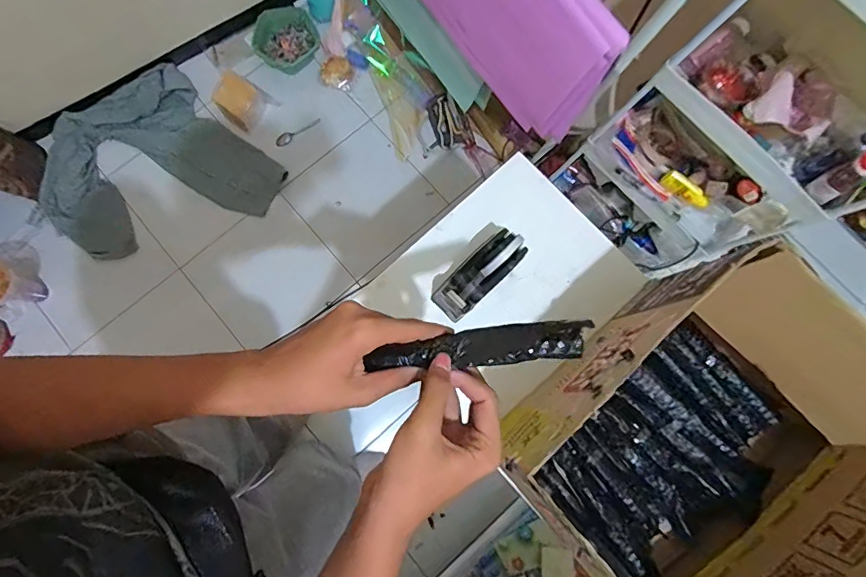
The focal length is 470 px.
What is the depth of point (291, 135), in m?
1.574
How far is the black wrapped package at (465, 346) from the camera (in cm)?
38.5
